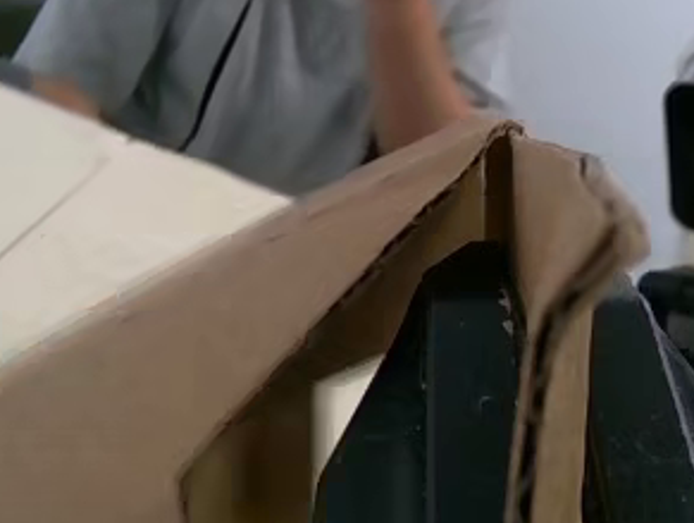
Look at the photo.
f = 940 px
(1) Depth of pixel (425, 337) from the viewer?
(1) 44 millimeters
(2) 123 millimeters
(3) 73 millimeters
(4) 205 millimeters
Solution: 3
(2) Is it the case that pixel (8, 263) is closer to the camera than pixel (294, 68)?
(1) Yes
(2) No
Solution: 1
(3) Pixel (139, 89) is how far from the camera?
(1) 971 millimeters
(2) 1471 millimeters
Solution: 1
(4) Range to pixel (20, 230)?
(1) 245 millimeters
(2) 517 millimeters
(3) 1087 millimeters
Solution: 2
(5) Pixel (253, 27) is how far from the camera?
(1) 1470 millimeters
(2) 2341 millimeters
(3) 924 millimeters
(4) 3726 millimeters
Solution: 3
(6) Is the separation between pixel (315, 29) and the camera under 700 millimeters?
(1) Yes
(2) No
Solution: 2
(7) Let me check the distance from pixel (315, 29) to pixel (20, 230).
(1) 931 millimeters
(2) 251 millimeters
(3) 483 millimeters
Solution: 3
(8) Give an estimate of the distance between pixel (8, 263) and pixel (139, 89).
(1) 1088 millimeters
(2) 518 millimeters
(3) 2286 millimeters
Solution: 2
